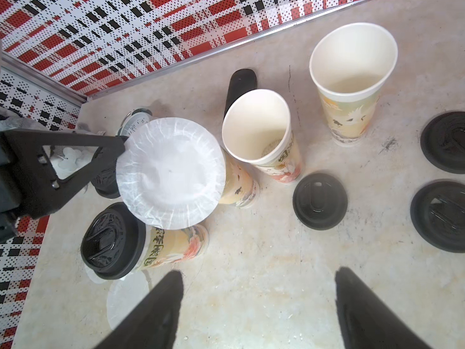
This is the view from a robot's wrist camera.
- Looking at the black plastic lid @ (320, 201), how wide is it? Answer in a sentence.
- The breadth of the black plastic lid @ (320, 201) is about 8.6 centimeters.
- Which object lies further away from the lens, the uncovered cup @ (353, 57) or the black plastic lid @ (320, 201)? Answer in a sentence.
- Between the black plastic lid @ (320, 201) and the uncovered cup @ (353, 57), the one that lies farther from the camera is the black plastic lid.
